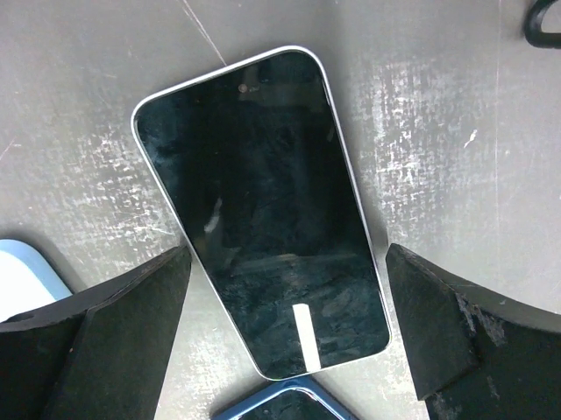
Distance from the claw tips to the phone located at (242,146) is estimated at 0.051 meters.
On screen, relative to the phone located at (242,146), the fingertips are lower.
